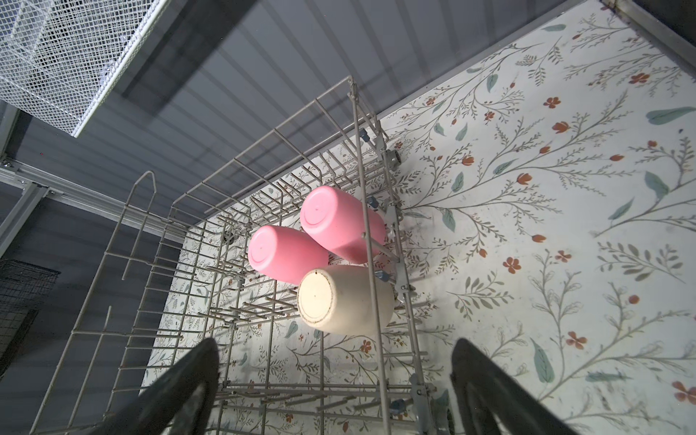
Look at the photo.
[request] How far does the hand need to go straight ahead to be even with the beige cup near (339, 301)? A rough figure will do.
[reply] Looks like 4 in.
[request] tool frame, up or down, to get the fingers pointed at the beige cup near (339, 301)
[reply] It's down in the gripper's frame.
